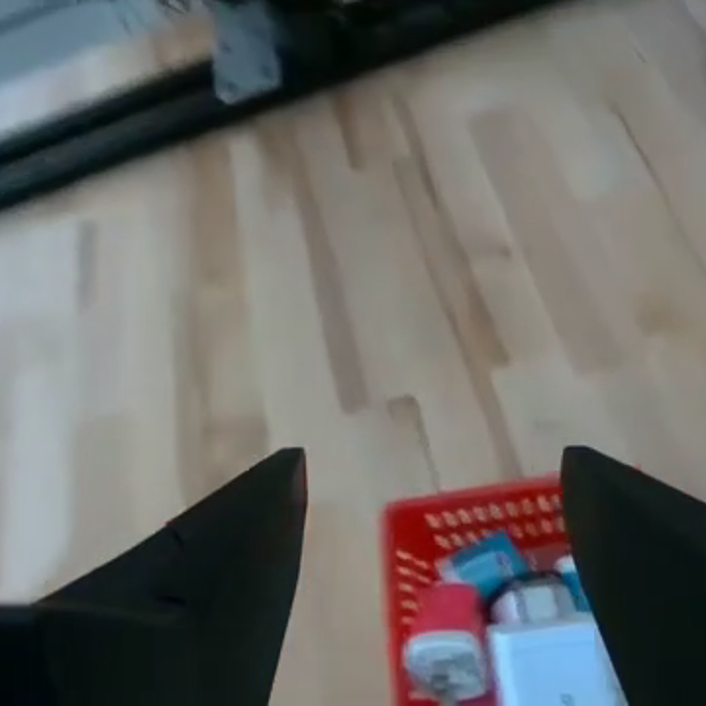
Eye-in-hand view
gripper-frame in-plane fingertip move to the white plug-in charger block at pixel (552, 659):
4.6 cm to the right, then 10.9 cm down.
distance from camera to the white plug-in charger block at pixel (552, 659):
20.8 cm.
